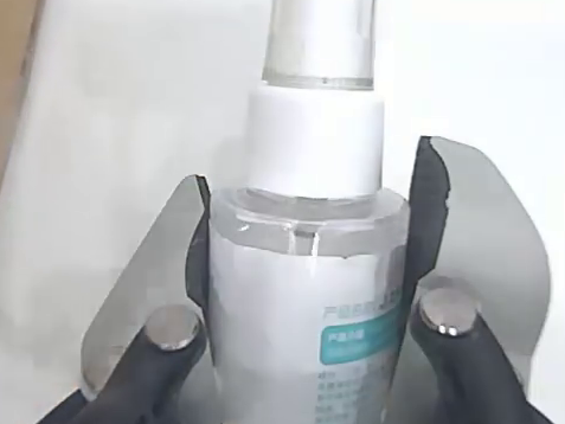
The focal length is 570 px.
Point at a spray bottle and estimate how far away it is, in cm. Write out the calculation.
Location: (307, 249)
Edge pixels: (209, 240), (404, 243)
Size in the image = sqrt((404 - 209)**2 + (243 - 240)**2) = 195 px
Physical size ~ 3.5 cm
Depth = focal length * physical size / size in the image = 570 * 3.5 / 195 = 10.2 cm
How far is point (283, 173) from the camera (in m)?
0.102
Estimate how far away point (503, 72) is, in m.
0.225
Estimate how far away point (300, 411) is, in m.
0.104
